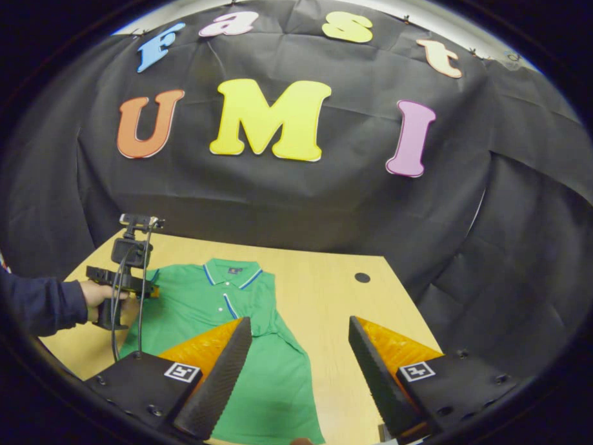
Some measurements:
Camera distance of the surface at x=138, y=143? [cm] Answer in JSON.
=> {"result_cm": 54.1}
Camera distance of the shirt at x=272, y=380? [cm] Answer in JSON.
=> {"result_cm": 27.1}
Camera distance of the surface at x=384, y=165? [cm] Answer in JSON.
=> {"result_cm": 61.3}
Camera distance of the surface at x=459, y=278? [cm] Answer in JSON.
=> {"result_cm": 64.9}
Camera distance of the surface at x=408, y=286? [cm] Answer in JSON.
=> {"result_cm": 84.1}
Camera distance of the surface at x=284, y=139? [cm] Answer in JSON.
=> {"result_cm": 59.0}
